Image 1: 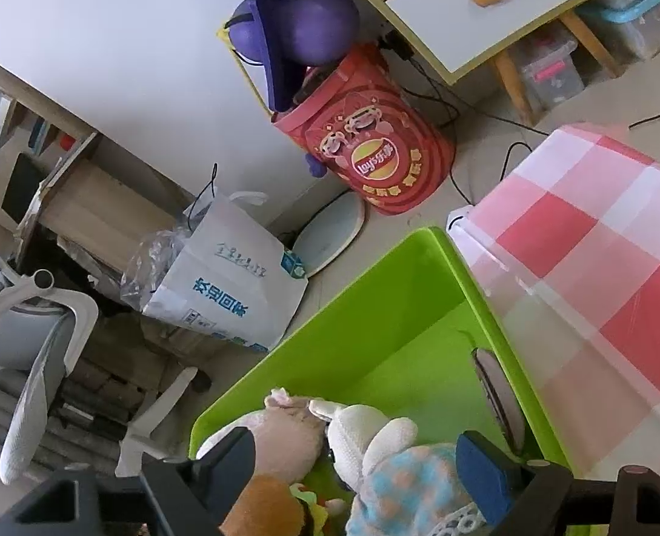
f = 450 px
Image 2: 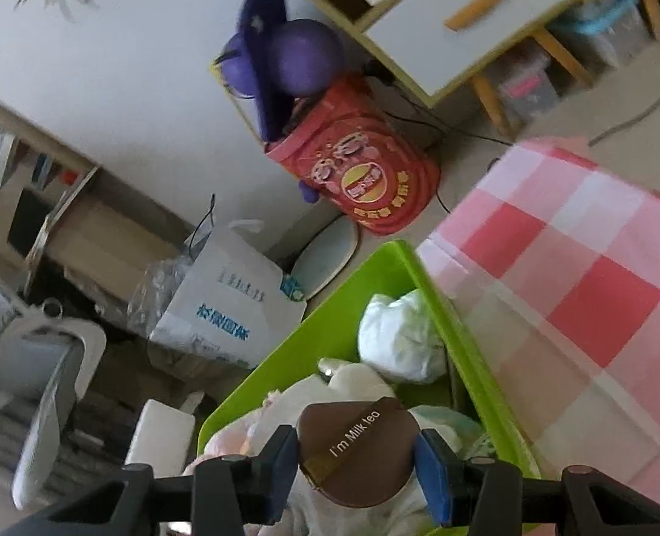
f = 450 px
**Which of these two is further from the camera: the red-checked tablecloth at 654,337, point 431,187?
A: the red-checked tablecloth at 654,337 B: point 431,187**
B

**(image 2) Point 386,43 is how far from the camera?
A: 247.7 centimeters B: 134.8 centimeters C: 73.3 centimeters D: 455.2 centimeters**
C

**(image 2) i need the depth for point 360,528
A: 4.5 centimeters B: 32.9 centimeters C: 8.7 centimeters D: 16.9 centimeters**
D

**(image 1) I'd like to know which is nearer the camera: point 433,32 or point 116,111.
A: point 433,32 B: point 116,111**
A

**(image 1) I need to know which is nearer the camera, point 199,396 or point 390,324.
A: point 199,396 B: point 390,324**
B

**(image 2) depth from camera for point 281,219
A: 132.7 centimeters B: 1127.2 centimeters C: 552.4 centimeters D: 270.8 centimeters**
A

